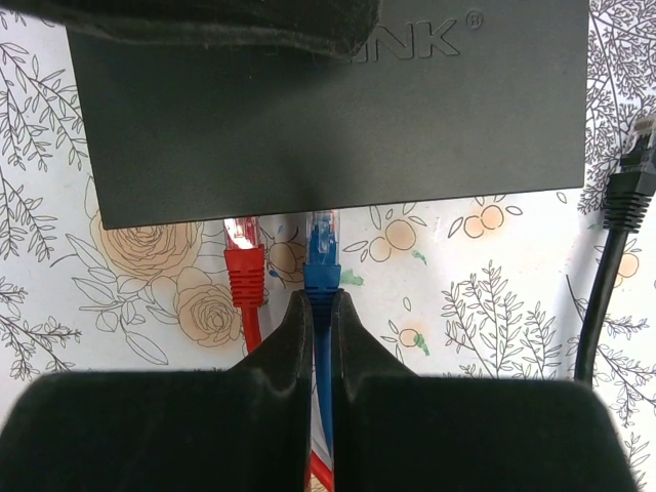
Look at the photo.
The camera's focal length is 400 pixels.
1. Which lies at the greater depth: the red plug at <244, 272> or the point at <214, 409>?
the red plug at <244, 272>
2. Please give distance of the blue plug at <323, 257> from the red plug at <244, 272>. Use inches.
1.1 in
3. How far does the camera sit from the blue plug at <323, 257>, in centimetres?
14.2 cm
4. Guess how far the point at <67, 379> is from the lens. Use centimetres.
3.4 cm
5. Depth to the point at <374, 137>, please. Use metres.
0.127 m
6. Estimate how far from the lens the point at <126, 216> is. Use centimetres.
13.0 cm
